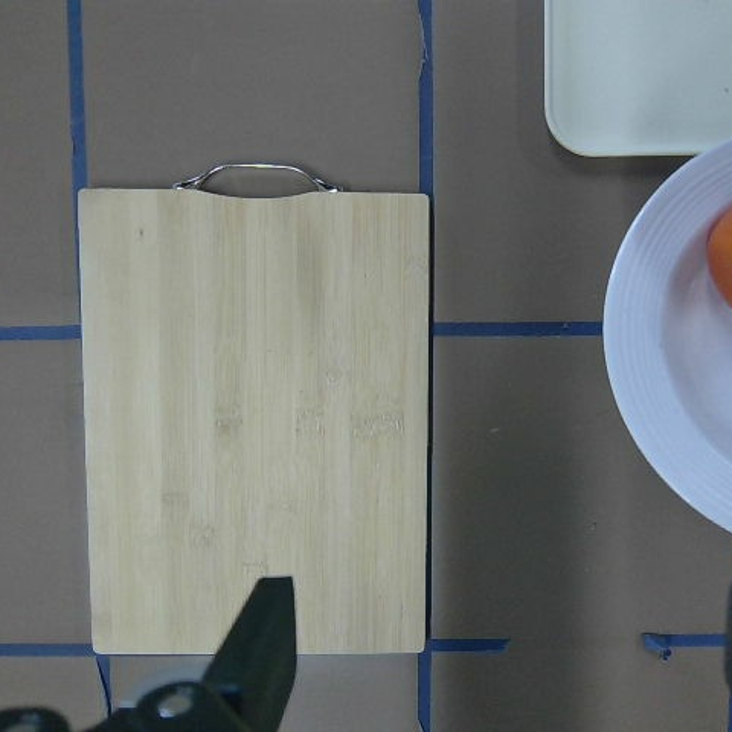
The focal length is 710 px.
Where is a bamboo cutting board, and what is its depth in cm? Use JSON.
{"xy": [258, 414], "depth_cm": 51.2}
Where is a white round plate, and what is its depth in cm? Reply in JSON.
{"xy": [671, 414], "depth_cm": 44.8}
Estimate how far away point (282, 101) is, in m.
0.497
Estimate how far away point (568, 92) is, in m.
0.498
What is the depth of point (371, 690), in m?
0.545
